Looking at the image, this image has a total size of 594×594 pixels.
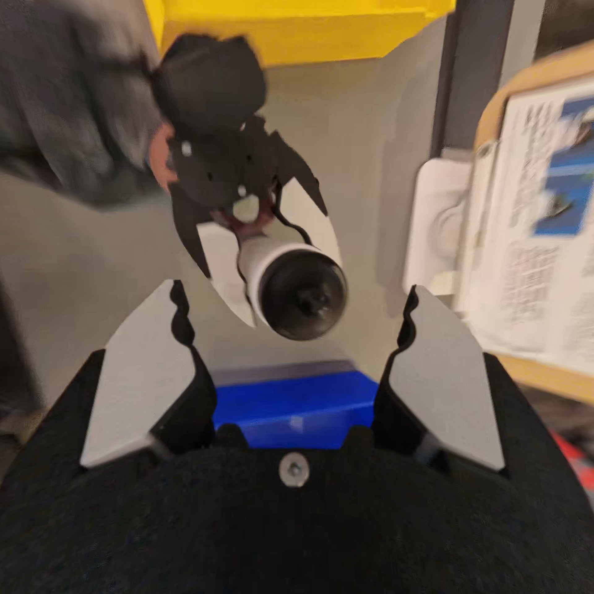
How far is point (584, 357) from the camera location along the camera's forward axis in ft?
0.864

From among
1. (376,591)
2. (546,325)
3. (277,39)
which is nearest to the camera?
(376,591)

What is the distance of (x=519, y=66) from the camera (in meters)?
0.402

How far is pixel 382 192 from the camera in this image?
0.390 meters

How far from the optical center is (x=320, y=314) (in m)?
0.171

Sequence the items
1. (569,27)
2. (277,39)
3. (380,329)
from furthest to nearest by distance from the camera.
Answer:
(569,27) → (380,329) → (277,39)

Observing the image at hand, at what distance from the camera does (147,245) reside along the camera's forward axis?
1.040 feet

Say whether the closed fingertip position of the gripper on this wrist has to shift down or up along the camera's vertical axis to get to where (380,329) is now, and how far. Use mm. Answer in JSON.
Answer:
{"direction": "down", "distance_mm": 69}

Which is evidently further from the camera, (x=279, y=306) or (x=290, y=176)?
(x=290, y=176)

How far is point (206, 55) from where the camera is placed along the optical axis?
0.088 meters

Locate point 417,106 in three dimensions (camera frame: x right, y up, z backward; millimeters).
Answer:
(179, 284, -371)

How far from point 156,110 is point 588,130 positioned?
15.18 inches

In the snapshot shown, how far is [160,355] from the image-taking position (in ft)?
0.257

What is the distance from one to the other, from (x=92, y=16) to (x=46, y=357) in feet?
1.163

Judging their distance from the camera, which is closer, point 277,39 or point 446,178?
point 277,39

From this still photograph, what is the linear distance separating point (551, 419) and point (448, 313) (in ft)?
9.100

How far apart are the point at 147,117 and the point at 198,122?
157mm

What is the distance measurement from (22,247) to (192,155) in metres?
0.270

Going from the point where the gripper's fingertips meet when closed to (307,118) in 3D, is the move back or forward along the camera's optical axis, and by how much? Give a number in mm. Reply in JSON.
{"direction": "forward", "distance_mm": 190}

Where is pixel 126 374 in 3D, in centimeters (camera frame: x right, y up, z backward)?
(-4.9, -2.2, -7.2)

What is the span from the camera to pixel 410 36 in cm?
28.9

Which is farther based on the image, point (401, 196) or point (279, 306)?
point (401, 196)

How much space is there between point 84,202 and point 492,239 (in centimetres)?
45.5

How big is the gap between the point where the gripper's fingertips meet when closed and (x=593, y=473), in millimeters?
1976

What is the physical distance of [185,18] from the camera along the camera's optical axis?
19.6cm

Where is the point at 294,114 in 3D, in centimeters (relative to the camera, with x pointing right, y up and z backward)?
(-0.3, 24.0, -32.8)

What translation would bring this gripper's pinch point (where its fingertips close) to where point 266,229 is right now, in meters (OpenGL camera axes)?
(-0.042, 0.085, -0.209)
